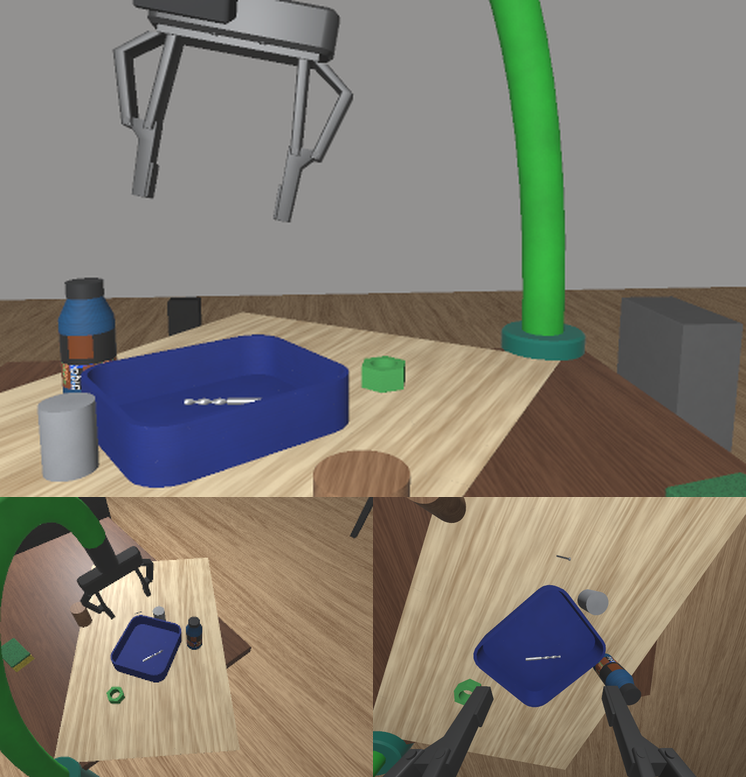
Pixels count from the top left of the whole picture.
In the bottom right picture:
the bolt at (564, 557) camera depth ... 26.0 centimetres.
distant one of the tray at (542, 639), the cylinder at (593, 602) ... The tray.
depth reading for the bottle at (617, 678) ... 26.3 centimetres.
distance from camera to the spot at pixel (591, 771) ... 188.6 centimetres.
